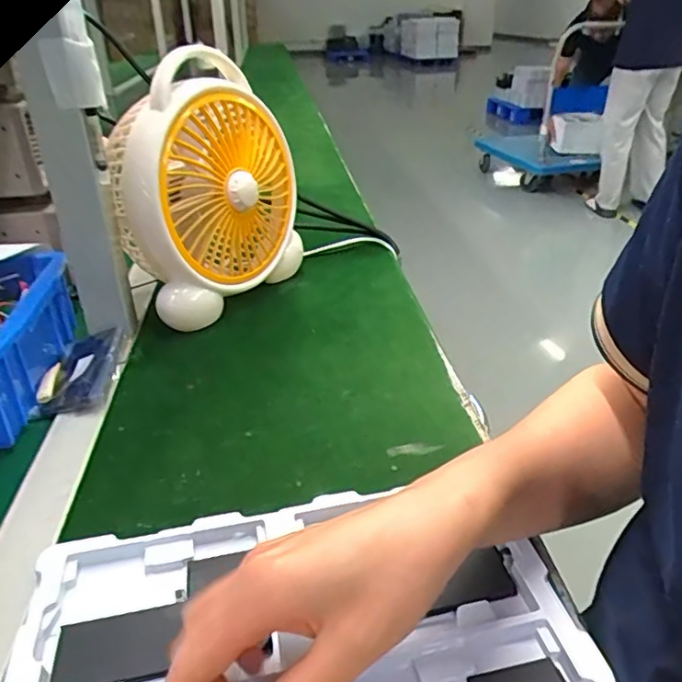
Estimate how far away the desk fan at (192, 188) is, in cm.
61.2
